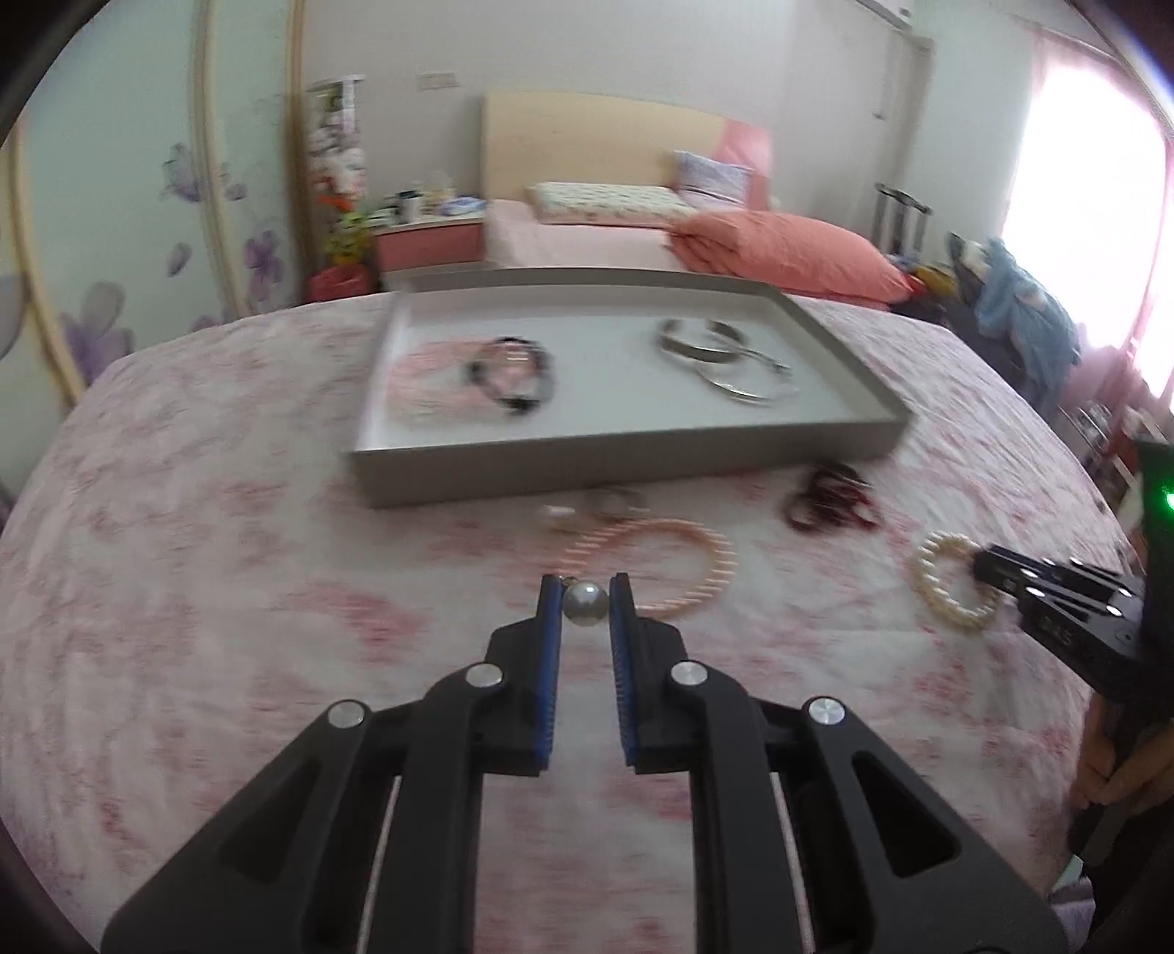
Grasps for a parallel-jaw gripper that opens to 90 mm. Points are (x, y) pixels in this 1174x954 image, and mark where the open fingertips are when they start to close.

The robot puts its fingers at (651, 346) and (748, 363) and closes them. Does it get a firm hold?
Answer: Yes

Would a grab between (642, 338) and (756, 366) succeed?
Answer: Yes

